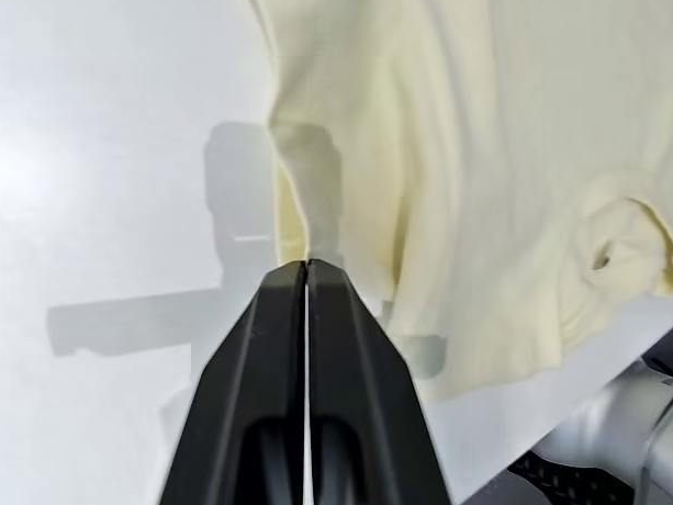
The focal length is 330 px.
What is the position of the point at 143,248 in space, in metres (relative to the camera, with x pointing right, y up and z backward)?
(-0.064, 0.001, -0.110)

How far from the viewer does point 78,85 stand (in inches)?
3.82

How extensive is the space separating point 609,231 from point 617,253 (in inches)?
0.70

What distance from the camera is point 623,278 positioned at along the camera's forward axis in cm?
22.4

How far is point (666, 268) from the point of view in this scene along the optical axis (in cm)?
24.1

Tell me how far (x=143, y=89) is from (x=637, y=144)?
0.913ft

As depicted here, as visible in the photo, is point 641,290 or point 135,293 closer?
point 135,293

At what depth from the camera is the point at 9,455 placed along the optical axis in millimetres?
102

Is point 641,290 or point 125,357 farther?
point 641,290

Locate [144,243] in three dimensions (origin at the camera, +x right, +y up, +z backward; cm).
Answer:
(-6.4, 0.3, -11.0)

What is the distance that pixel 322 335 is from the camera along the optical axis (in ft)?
0.214

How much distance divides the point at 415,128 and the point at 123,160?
0.103 m

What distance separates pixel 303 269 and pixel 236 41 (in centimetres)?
8.0

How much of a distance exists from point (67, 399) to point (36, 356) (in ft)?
0.057

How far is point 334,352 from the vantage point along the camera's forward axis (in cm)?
6.2

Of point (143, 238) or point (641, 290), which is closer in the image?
point (143, 238)

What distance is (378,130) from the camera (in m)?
0.128

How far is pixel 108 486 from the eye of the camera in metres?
0.115

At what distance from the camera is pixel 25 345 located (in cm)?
10.1

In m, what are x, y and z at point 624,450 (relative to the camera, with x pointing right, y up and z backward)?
(0.235, -0.162, -0.266)

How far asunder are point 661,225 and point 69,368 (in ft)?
1.103
